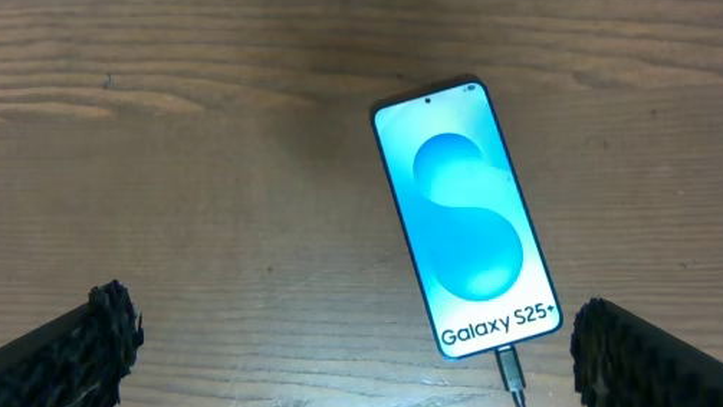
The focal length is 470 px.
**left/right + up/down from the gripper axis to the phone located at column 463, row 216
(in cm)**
It's 6.6 cm to the right and 8.1 cm down in the gripper's frame.

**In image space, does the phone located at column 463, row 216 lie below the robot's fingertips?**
No.

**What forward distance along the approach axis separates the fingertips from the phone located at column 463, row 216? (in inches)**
Around 6.6 in forward.

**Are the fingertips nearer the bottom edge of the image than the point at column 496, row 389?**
No.

